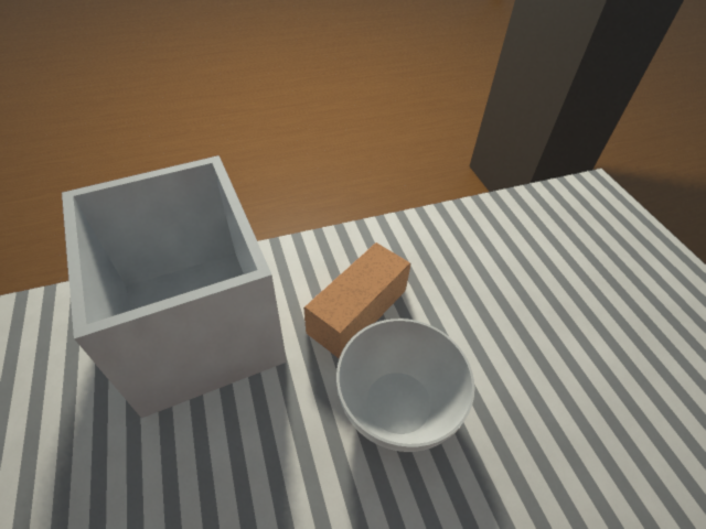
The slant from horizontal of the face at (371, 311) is 89 degrees.
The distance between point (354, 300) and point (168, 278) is 17.7 centimetres.
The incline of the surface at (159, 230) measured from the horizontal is 90 degrees.
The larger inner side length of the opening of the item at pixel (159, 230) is 11.8 centimetres.
